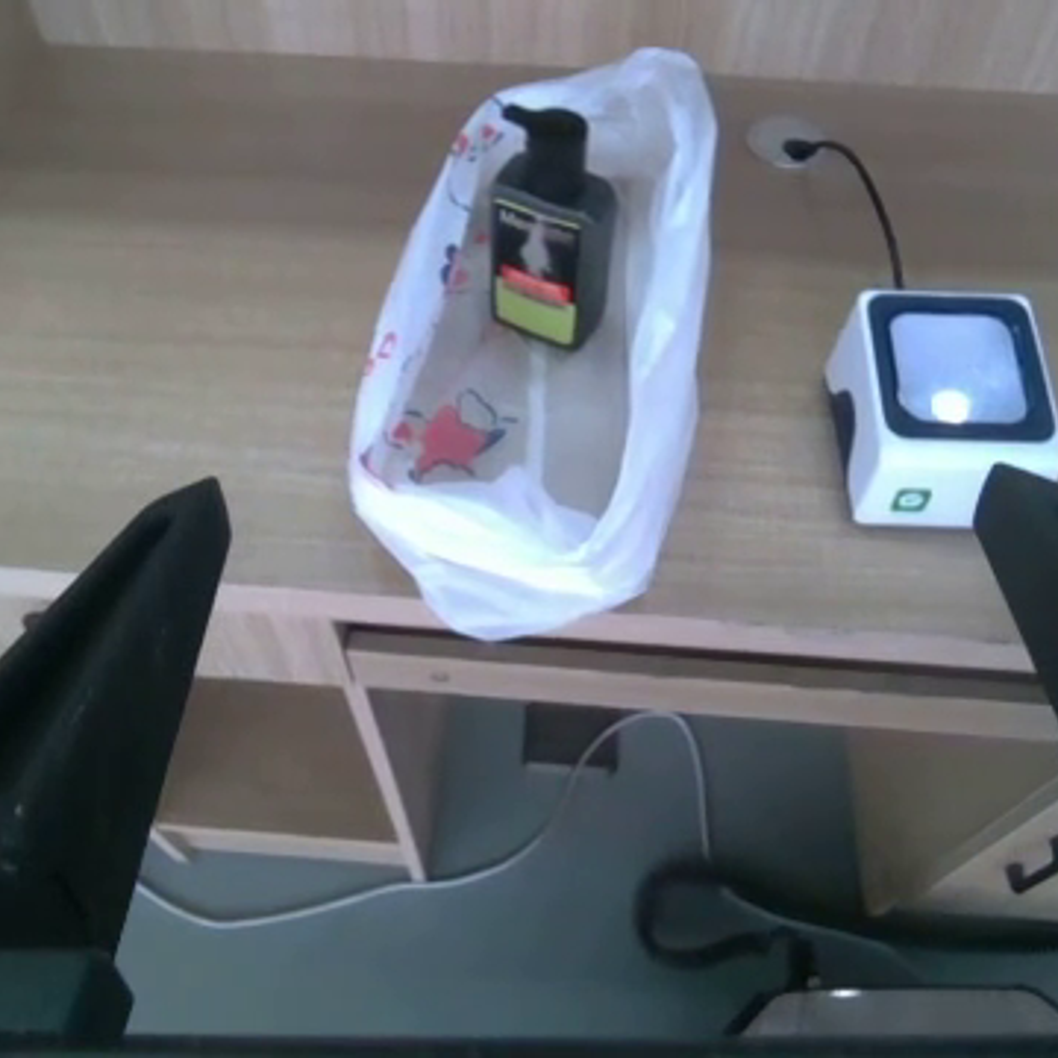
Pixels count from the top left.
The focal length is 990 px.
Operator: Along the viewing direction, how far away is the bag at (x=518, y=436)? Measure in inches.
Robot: 21.1 inches
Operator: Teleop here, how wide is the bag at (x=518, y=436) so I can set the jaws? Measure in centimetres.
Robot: 15.1 centimetres
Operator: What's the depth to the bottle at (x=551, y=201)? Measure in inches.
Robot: 19.6 inches
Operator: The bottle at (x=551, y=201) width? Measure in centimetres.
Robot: 6.4 centimetres
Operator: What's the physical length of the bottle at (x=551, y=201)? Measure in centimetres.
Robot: 13.0 centimetres
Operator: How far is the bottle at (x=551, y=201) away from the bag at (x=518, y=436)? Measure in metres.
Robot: 0.122 metres
